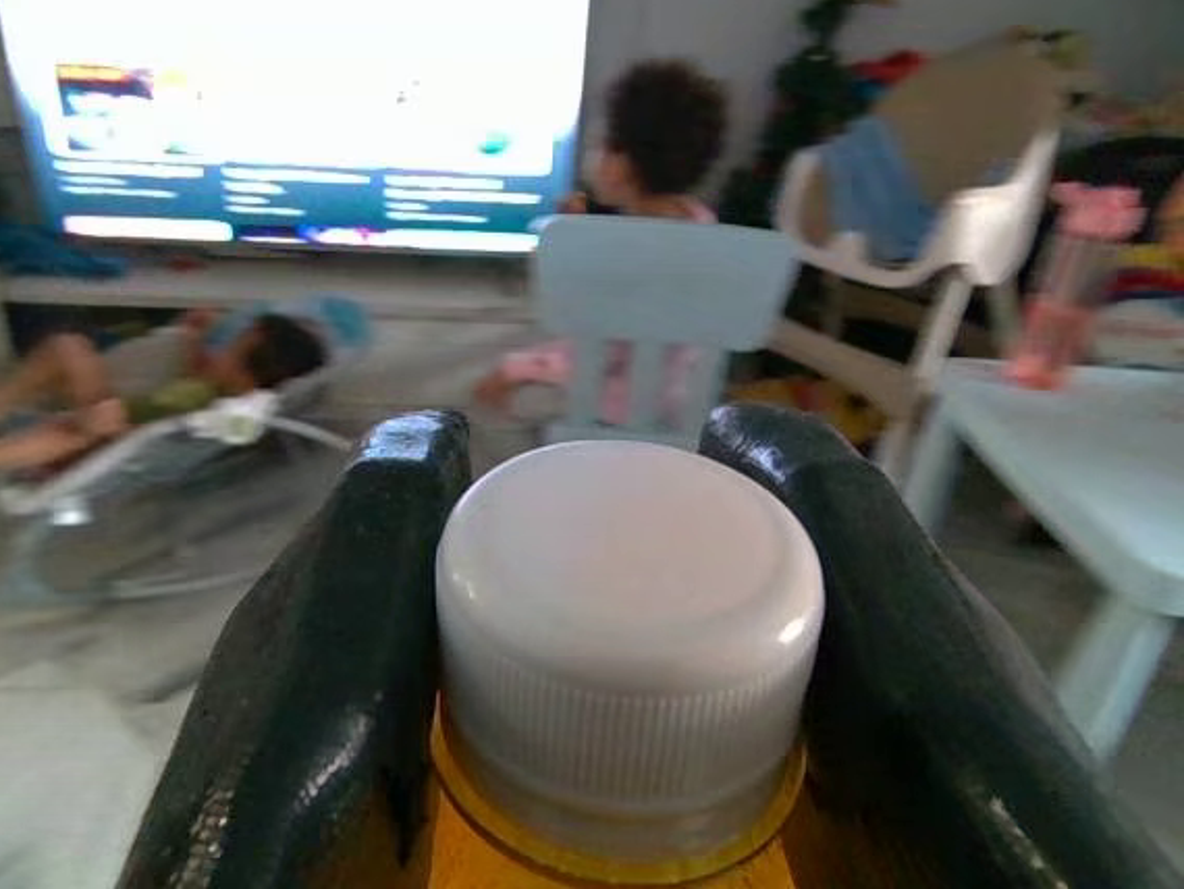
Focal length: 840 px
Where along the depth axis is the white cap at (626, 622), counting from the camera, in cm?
5.9 centimeters
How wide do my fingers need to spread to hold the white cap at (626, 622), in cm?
2.8 centimeters
